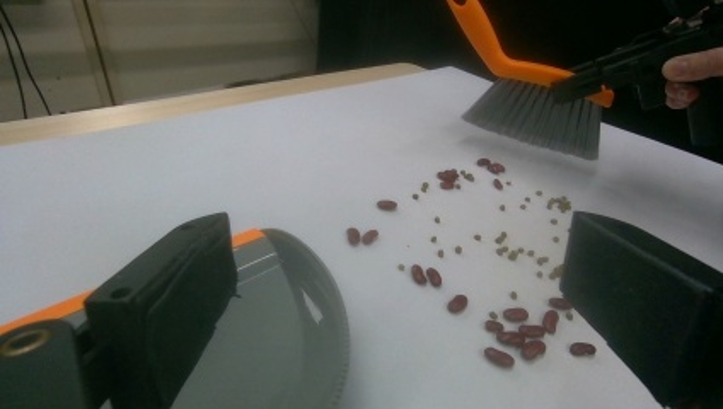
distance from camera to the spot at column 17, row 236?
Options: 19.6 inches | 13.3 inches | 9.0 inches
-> 9.0 inches
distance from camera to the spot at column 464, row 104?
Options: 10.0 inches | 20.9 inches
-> 20.9 inches
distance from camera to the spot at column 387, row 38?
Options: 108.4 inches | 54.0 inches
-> 54.0 inches
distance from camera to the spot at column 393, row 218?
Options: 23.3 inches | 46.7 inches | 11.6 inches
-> 11.6 inches
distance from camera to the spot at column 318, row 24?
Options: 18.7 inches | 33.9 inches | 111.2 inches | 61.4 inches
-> 61.4 inches
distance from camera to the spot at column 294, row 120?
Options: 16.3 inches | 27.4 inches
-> 16.3 inches
